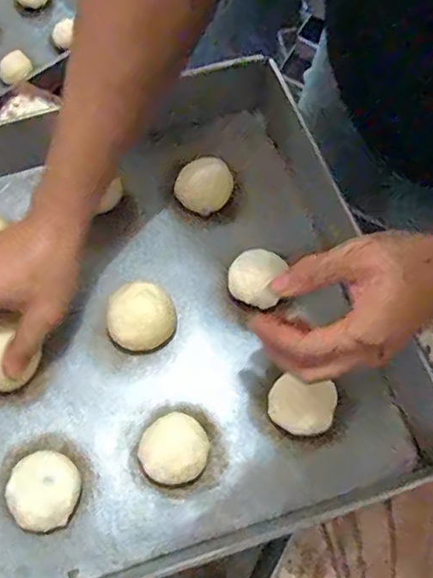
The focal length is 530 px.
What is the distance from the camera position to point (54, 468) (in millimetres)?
403

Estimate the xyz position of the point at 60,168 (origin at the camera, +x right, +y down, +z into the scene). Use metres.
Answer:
(-0.120, -0.092, 0.411)

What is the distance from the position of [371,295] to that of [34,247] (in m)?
0.248

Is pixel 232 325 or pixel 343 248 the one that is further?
pixel 232 325

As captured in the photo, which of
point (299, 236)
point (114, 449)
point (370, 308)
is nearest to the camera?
point (370, 308)

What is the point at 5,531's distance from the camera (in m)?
0.401

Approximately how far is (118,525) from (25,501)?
7.7 centimetres

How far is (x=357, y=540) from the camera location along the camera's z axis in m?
0.472

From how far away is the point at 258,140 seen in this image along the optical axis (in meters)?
0.581

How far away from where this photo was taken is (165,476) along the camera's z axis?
0.405m

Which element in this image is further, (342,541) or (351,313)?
(342,541)

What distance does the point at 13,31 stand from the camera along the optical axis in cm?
101.0

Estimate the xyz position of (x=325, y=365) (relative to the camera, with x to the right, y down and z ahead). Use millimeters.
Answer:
(75, 54, 374)

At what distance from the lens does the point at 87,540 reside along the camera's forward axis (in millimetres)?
400

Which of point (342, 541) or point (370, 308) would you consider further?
point (342, 541)

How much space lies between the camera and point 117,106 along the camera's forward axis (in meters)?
0.417

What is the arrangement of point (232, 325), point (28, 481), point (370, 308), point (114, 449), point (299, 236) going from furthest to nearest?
point (299, 236) → point (232, 325) → point (114, 449) → point (28, 481) → point (370, 308)

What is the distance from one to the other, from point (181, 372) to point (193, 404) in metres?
0.031

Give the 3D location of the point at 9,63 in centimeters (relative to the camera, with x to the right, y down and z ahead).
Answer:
(-36.5, -39.4, 95.7)

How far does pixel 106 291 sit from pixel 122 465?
16.7 cm

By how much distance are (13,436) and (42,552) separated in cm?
9.9

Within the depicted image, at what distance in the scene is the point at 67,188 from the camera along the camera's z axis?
16.23 inches
